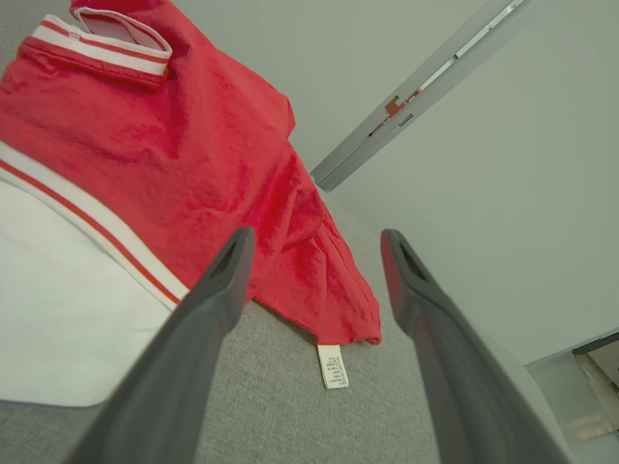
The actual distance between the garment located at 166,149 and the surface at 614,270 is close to 1.123 meters.
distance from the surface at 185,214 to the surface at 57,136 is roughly 0.080 meters
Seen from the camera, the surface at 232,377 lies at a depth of 0.191 meters.
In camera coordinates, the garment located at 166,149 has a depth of 0.198 meters.
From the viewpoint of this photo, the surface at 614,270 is 0.829 meters away.
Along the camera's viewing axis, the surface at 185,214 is 0.202 meters out.
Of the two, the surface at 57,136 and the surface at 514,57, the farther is the surface at 514,57.
